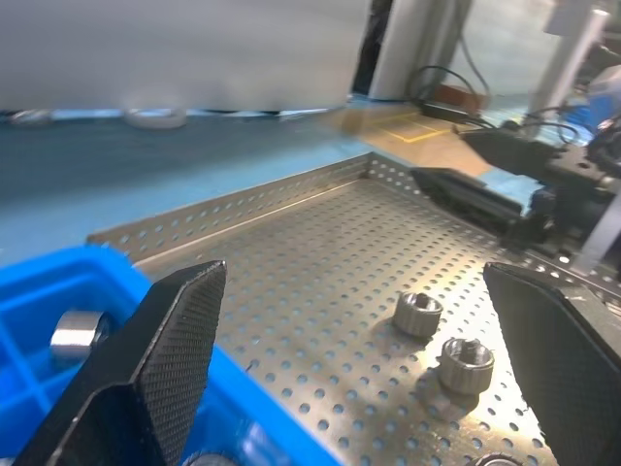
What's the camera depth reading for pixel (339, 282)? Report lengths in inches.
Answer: 13.6 inches
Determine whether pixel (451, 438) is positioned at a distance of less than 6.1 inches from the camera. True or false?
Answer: false
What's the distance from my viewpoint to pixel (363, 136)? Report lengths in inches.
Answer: 29.6 inches
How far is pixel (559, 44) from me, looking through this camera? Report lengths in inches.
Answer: 33.1 inches
